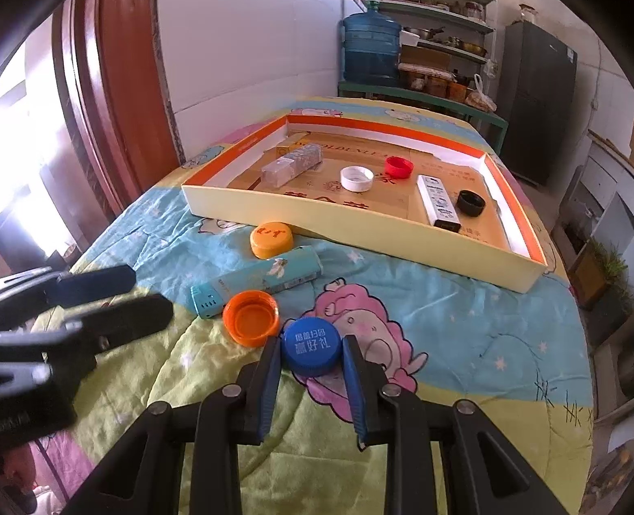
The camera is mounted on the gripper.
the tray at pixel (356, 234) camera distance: 16.8 centimetres
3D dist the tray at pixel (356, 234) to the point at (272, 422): 12.6 centimetres
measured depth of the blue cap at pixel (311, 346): 11.2 centimetres
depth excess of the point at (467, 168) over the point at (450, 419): 22.3 centimetres
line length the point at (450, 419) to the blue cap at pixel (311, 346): 7.0 centimetres
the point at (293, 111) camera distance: 49.5 centimetres
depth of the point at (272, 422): 9.7 centimetres
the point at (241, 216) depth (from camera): 19.1 centimetres
